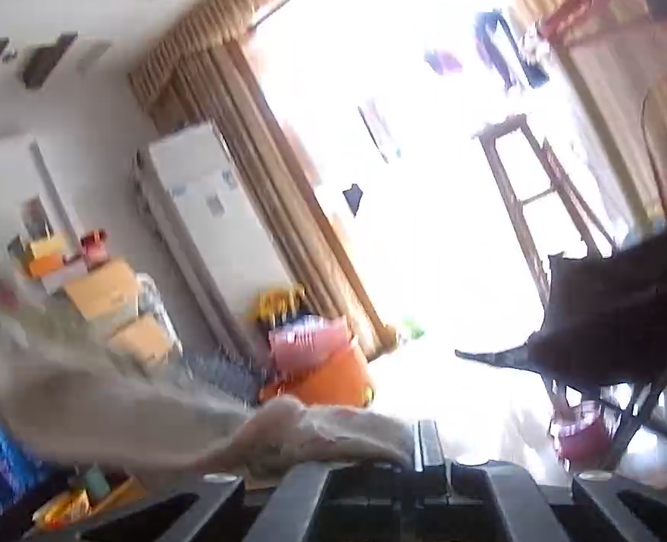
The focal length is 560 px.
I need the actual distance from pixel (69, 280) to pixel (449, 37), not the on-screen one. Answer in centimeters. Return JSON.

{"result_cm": 265.7}

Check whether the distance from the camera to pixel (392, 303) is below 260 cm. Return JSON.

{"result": false}

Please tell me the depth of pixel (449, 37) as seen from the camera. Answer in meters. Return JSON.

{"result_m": 3.388}

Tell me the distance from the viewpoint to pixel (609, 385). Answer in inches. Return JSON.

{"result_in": 37.0}

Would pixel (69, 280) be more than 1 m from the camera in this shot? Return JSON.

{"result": true}

